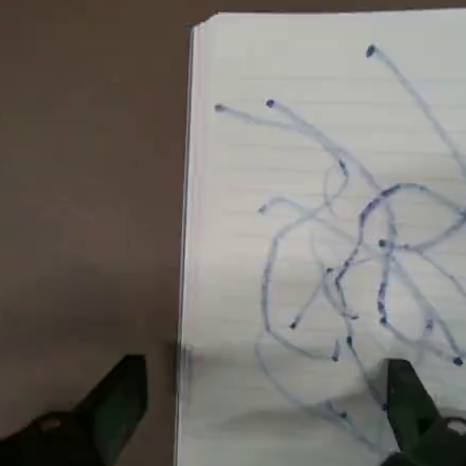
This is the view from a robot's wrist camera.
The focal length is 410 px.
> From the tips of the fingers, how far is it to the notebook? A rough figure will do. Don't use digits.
eight centimetres
